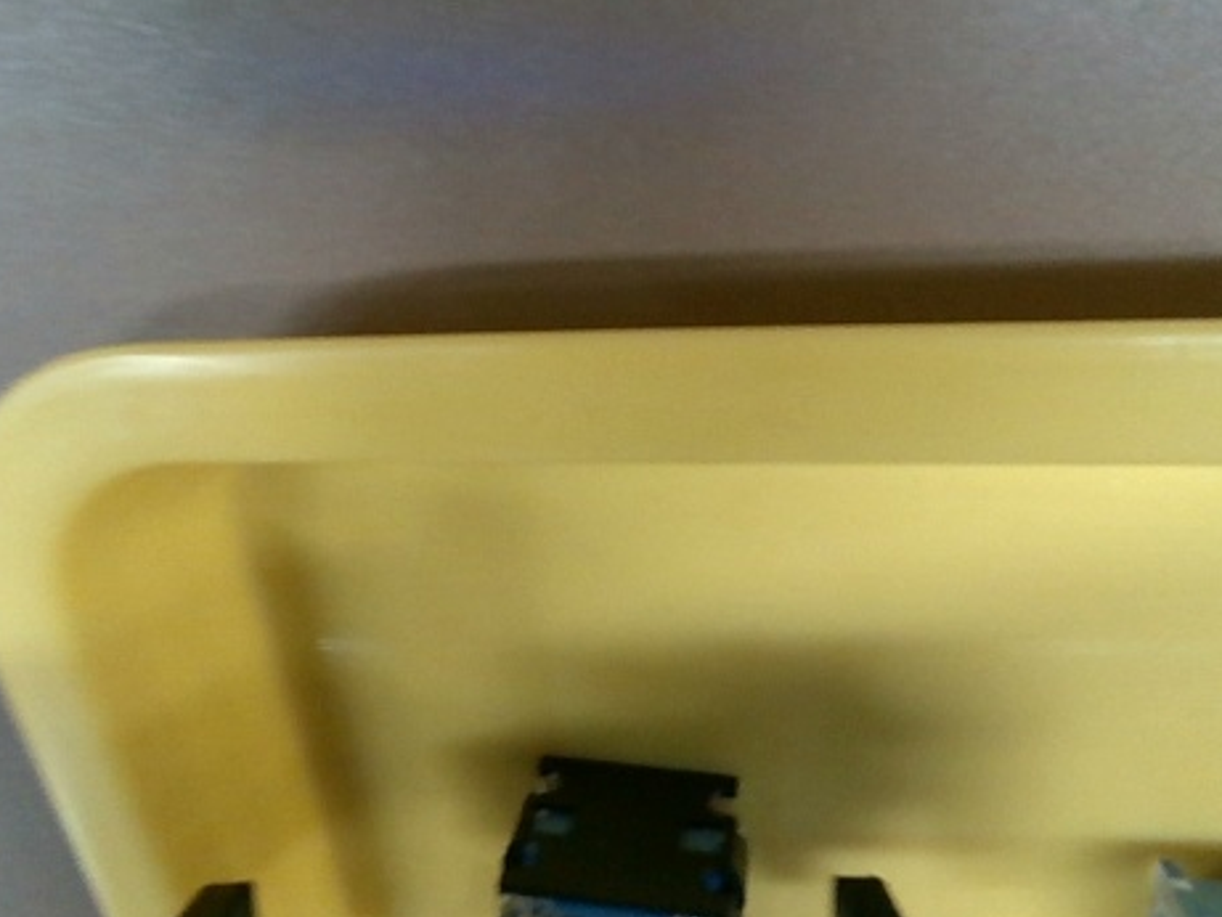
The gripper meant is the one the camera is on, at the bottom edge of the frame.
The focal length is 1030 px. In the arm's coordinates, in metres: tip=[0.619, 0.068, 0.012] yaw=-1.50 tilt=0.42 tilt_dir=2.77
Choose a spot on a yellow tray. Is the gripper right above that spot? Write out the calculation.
Yellow tray: pixel (1027, 610)
Going straight down, the gripper lands at: (545, 902)
Error right in the picture ≈ 0.067 m
Error up in the picture ≈ 0.052 m
Picture right, in the arm's axes = (cos(yaw), sin(yaw)) = (cos(-1.50), sin(-1.50)) = (0.071, -0.997)
Picture up, in the arm's axes = (-sin(yaw), cos(yaw)) = (0.997, 0.071)
Move = error right × picture right + error up × picture up = 0.067 × (0.071, -0.997) + 0.052 × (0.997, 0.071) = (0.057, -0.063) m
Goal = tip + move = (0.619, 0.068) + (0.057, -0.063) = (0.676, 0.005) m
Length of the move = √(0.057² + (-0.063)²) = 0.085 m
Lined up (within 0.02 m)? 0.085 ≥ 0.02, so no
